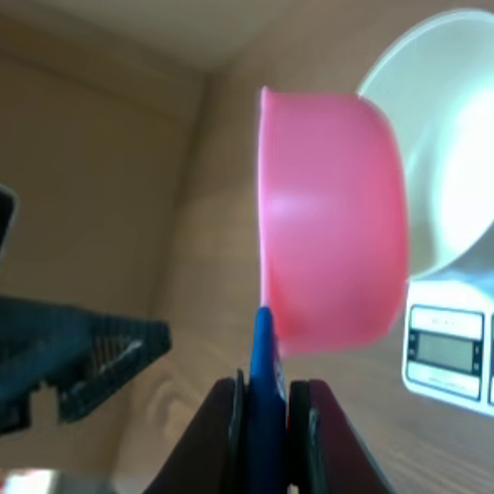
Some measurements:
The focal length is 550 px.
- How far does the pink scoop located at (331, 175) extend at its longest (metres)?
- Maybe 0.058 meters.
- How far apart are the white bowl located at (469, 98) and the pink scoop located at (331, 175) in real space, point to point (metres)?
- That's roughly 0.292 meters.
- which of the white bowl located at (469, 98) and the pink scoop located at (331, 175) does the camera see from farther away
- That's the white bowl.
